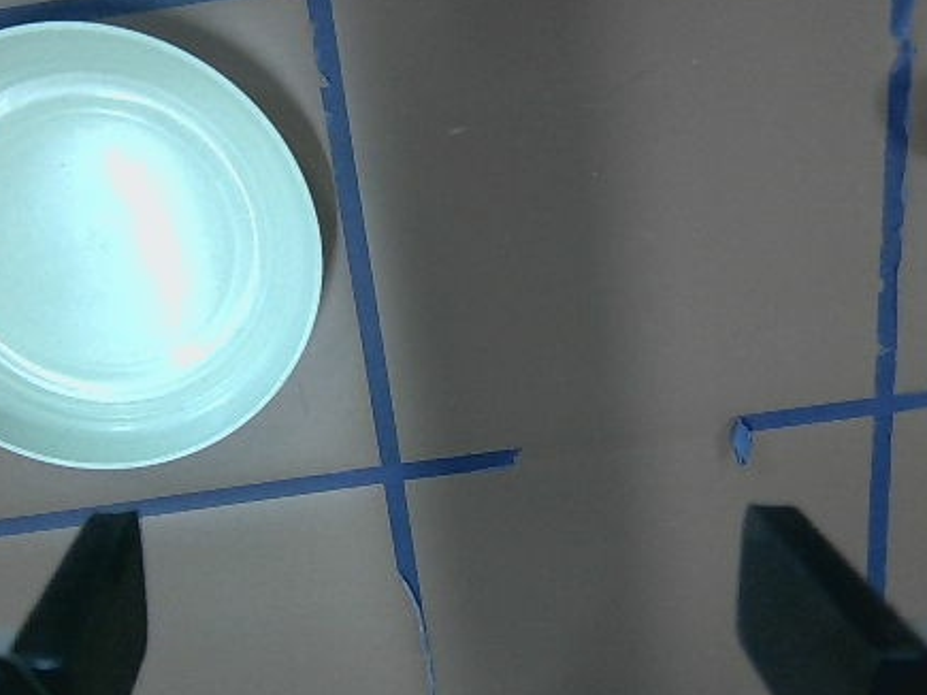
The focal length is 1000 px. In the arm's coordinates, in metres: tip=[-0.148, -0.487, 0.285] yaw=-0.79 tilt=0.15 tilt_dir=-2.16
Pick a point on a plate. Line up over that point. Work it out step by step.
Plate: pixel (88, 254)
Going straight down, the gripper lands at: (388, 152)
Offset right in the picture ~ -0.133 m
Offset up in the picture ~ -0.040 m
Picture right, in the arm's axes = (cos(yaw), sin(yaw)) = (cos(-0.79), sin(-0.79)) = (0.704, -0.710)
Picture up, in the arm's axes = (-sin(yaw), cos(yaw)) = (0.710, 0.704)
Move = offset right * picture right + offset up * picture up = -0.133 * (0.704, -0.710) + (-0.040) * (0.710, 0.704) = (-0.122, 0.066) m
Target = tip + move = (-0.148, -0.487) + (-0.122, 0.066) = (-0.270, -0.421) m
Distance to move = sqrt((-0.122)**2 + 0.066**2) = 0.139 m
Lined up before the move (within 0.02 m)? 0.139 >= 0.02, so no
